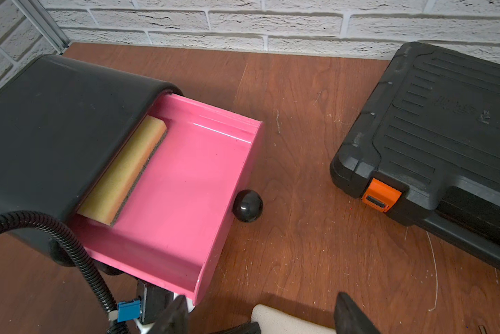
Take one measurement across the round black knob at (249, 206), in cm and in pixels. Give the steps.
Actual span ~ 3.1 cm
Edges: (234, 201), (262, 211)
Apparent span = sqrt((262 - 234)**2 + (211 - 201)**2) = 30 px
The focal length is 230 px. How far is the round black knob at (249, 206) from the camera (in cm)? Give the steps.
Distance from the camera = focal length * actual span / apparent span = 230 * 3.1 / 30 = 23.8 cm
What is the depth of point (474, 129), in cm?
30.5
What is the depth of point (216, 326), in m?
0.297
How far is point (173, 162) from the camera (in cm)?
26.2
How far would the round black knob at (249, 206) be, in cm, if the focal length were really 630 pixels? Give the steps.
Distance from the camera = focal length * actual span / apparent span = 630 * 3.1 / 30 = 65.1 cm
